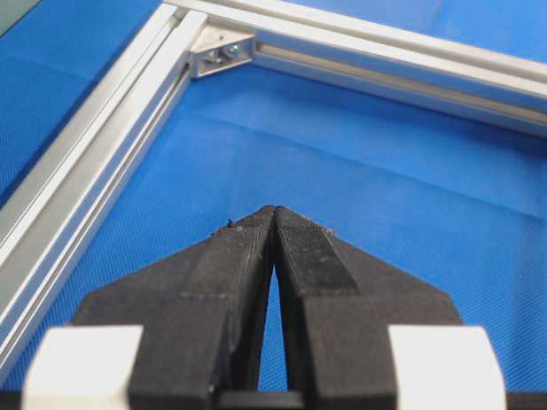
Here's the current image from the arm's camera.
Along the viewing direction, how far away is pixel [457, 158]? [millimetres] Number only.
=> 306
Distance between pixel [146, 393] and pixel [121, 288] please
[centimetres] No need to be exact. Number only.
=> 2
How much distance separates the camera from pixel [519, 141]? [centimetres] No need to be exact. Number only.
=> 32
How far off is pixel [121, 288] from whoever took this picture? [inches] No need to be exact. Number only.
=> 3
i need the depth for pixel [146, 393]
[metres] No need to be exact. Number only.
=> 0.06
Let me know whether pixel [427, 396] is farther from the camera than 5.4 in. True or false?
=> false
